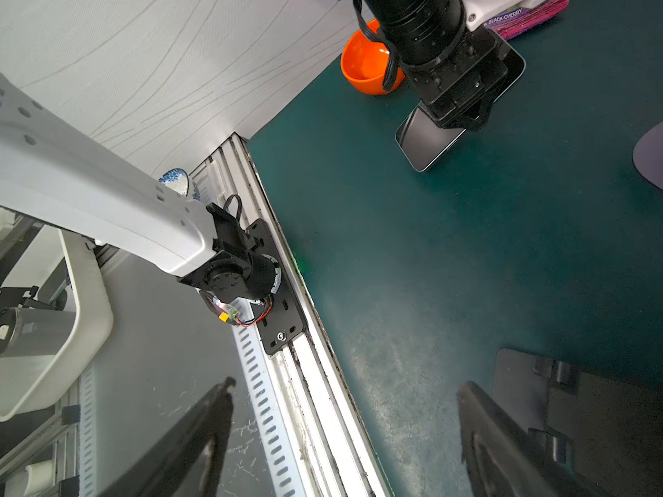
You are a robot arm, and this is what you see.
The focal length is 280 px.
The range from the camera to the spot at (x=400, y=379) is 0.318 metres.
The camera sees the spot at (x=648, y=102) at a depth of 0.275 metres.
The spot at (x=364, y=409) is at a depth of 0.328 metres.
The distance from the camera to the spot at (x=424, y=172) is 0.371 metres.
